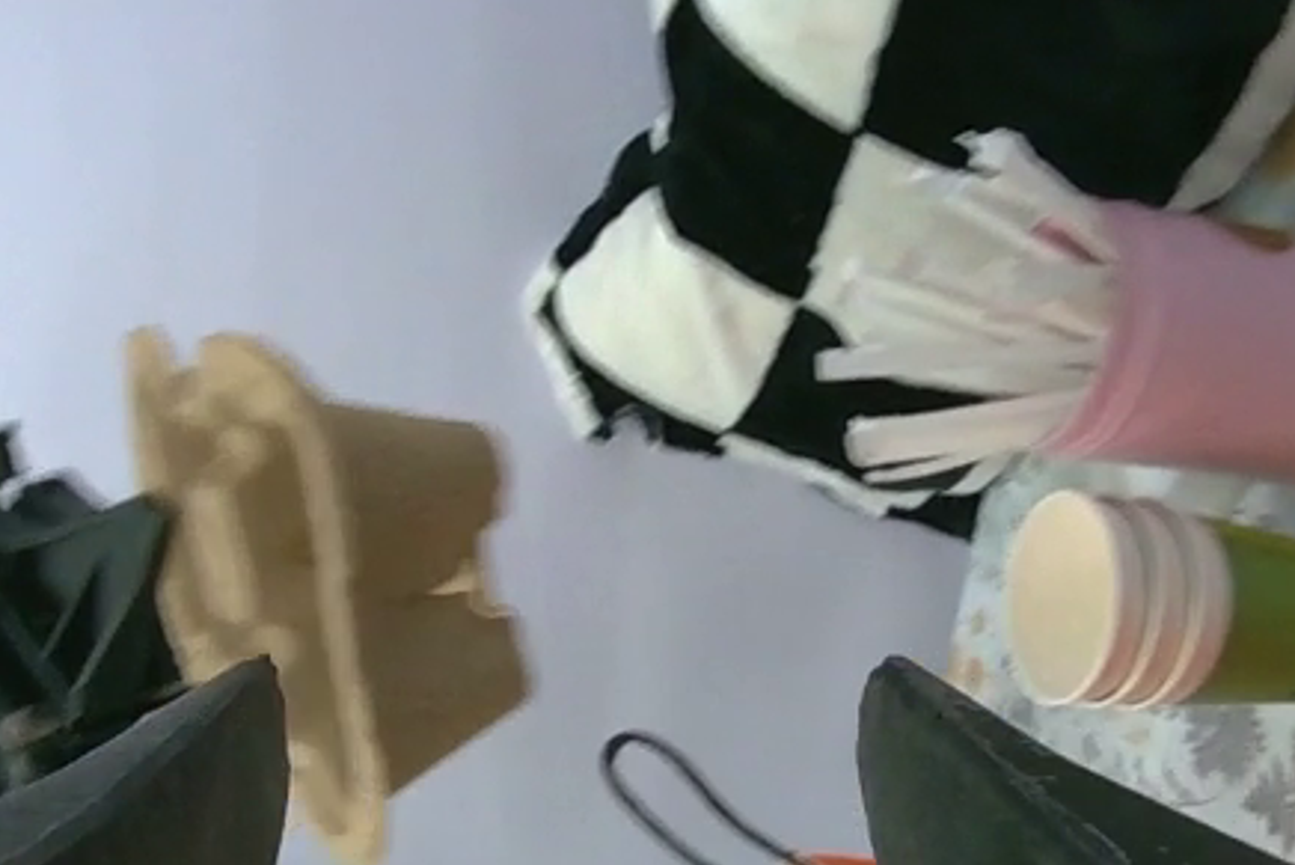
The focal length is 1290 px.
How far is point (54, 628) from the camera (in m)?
0.435
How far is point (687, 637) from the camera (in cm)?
97.0
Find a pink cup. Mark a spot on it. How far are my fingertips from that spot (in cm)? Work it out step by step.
Where the fingertips would meet: at (572, 664), depth: about 14.9 cm
Pink cup: at (1287, 355), depth: about 49.9 cm
Ahead = object depth - fingertip depth = 49.9 - 14.9 = 35.0 cm
Right of the fingertips: about 27.8 cm
Down from the fingertips: about -7.7 cm
Straight-line distance = sqrt(ahead^2 + right^2 + down^2) = sqrt(35.0^2 + 27.8^2 + (-7.7)^2) = 45.4 cm
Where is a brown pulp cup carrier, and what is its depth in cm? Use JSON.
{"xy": [328, 491], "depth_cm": 23.4}
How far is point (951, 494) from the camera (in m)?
0.888
